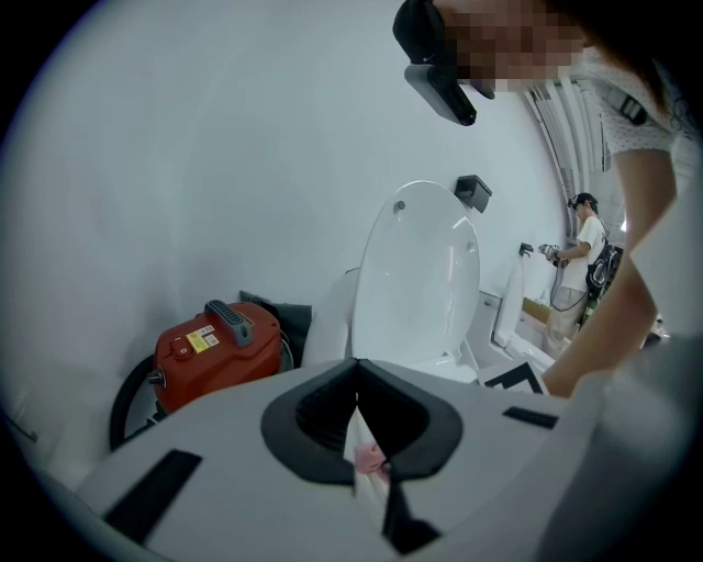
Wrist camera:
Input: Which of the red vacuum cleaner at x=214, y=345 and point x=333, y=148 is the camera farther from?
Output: point x=333, y=148
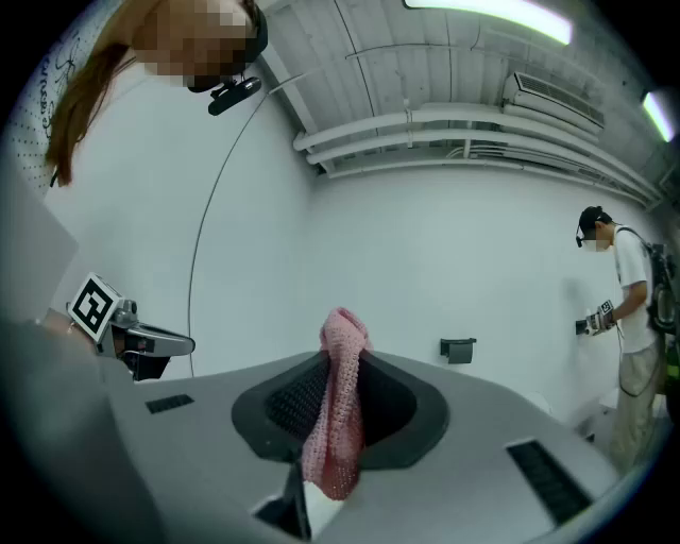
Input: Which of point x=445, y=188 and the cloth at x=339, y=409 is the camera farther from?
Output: point x=445, y=188
